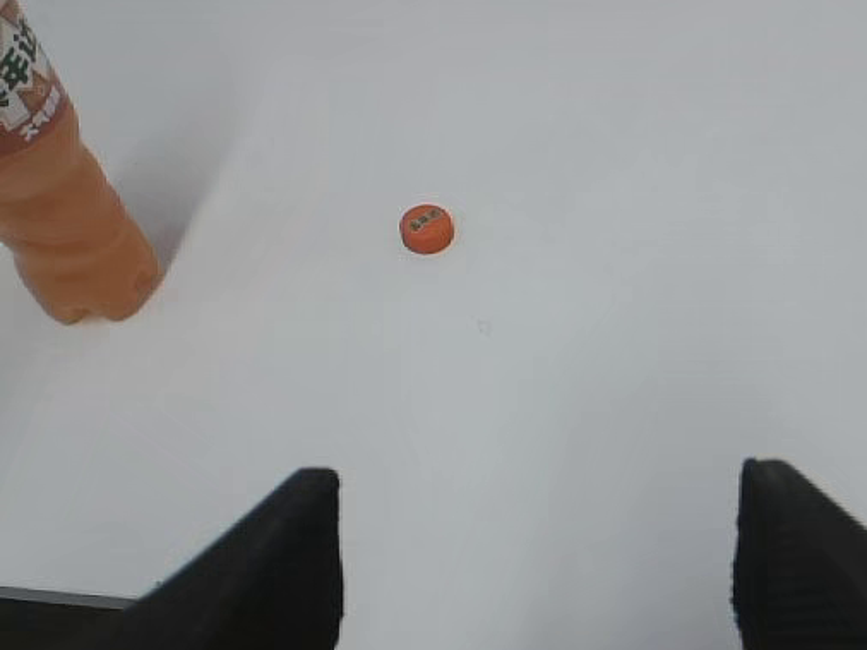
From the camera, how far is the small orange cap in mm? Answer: about 463 millimetres
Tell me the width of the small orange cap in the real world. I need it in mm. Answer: about 28 millimetres
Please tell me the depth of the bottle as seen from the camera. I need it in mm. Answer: about 411 millimetres
